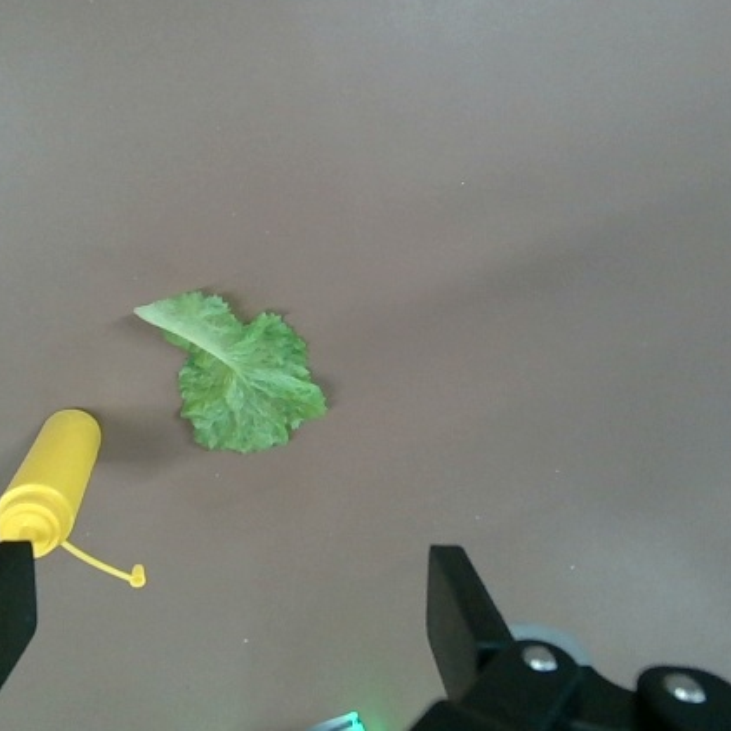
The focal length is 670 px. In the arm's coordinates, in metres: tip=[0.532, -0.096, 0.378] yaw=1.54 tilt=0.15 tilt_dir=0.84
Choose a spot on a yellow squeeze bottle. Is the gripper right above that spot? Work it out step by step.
Yellow squeeze bottle: pixel (37, 509)
Where the gripper would land: (210, 297)
Offset right in the picture ≈ -0.110 m
Offset up in the picture ≈ -0.105 m
Picture right, in the arm's axes = (cos(yaw), sin(yaw)) = (cos(1.54), sin(1.54)) = (0.031, 1.000)
Picture up, in the arm's axes = (-sin(yaw), cos(yaw)) = (-1.000, 0.031)
Move = offset right · picture right + offset up · picture up = -0.110 · (0.031, 1.000) + (-0.105) · (-1.000, 0.031) = (0.102, -0.113) m
Target = tip + move = (0.532, -0.096) + (0.102, -0.113) = (0.634, -0.209) m
Distance to move = √(0.102² + (-0.113)²) = 0.152 m
Lined up (within 0.02 m)? 0.152 ≥ 0.02, so no
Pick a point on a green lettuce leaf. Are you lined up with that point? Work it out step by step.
Green lettuce leaf: pixel (249, 391)
Where the gripper would land: (210, 297)
Offset right in the picture ≈ 0.029 m
Offset up in the picture ≈ -0.078 m
Picture right, in the arm's axes = (cos(yaw), sin(yaw)) = (cos(1.54), sin(1.54)) = (0.031, 1.000)
Picture up, in the arm's axes = (-sin(yaw), cos(yaw)) = (-1.000, 0.031)
Move = offset right · picture right + offset up · picture up = 0.029 · (0.031, 1.000) + (-0.078) · (-1.000, 0.031) = (0.079, 0.027) m
Target = tip + move = (0.532, -0.096) + (0.079, 0.027) = (0.611, -0.069) m
Distance to move = √(0.079² + 0.027²) = 0.083 m
Lined up (within 0.02 m)? 0.083 ≥ 0.02, so no
